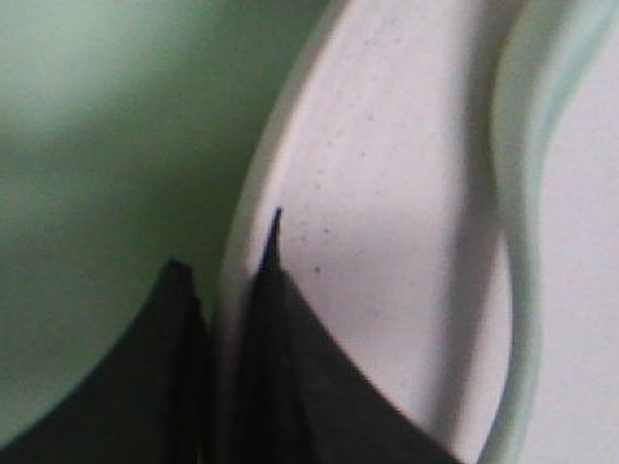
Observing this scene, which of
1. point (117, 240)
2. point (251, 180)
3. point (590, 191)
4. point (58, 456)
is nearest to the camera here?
point (58, 456)

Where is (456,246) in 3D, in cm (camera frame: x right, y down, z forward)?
(3.2, 0.3, 17.7)

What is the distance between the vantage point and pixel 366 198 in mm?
157

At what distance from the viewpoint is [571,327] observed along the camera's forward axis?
205mm

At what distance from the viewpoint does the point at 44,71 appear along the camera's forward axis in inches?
5.31

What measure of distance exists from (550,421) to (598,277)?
37 mm

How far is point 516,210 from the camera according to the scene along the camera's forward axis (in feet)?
0.605

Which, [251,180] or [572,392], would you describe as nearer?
[251,180]

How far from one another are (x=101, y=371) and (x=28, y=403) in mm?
58

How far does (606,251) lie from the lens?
0.209 metres

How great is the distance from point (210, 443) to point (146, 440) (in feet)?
0.136

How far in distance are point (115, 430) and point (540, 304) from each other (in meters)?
0.141

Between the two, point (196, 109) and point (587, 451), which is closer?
point (196, 109)

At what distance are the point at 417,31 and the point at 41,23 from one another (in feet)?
0.238

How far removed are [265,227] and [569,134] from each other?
0.103 meters

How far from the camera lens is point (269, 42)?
0.166m

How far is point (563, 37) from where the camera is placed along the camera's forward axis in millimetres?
175

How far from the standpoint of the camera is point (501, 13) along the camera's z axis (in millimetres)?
173

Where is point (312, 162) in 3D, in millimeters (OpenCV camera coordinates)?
(1, -13, 146)

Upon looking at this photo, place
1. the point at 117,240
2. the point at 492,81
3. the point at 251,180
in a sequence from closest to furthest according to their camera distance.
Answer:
the point at 251,180 → the point at 117,240 → the point at 492,81

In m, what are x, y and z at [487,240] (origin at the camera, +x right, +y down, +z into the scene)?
(0.039, 0.001, 0.183)

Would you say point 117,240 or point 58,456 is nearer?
point 58,456

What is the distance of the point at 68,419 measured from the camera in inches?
3.09
